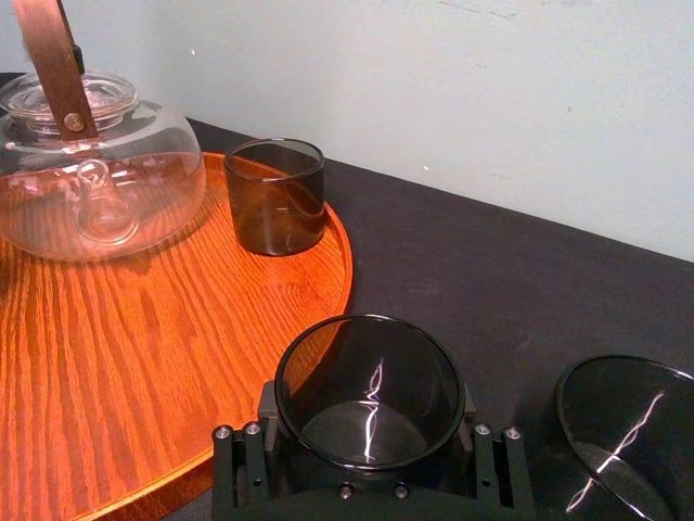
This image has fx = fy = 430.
From the camera's viewpoint, the farther of the spot at x=672, y=442 and the spot at x=60, y=432 is the spot at x=60, y=432.
The estimated depth of the spot at x=393, y=384 from the camera is 7.4 inches.
The distance between the lens and the spot at x=376, y=178 is 15.8 inches.
The camera is separated from the spot at x=416, y=436 by 7.2 inches.
Of the spot at x=180, y=389 and the spot at x=572, y=314, the one with the larger depth is the spot at x=572, y=314.
